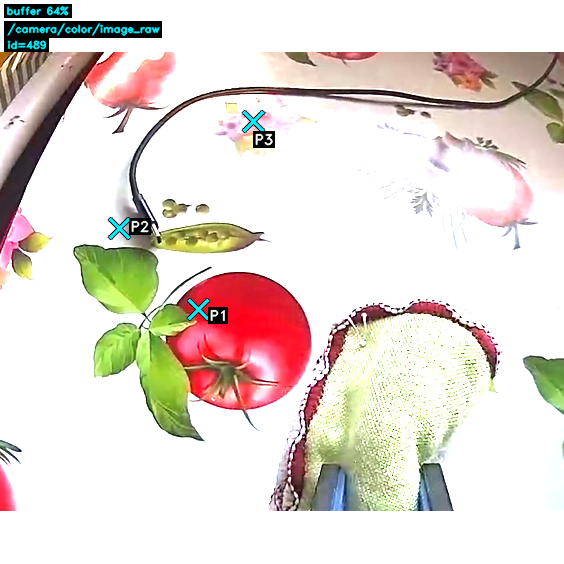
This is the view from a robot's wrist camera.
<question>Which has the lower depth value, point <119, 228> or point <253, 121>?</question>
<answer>Point <119, 228> is in front.</answer>
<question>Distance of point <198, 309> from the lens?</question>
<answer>The camera is 22.5 cm from point <198, 309>.</answer>
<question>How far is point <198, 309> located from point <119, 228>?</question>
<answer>Just about 6.3 cm.</answer>
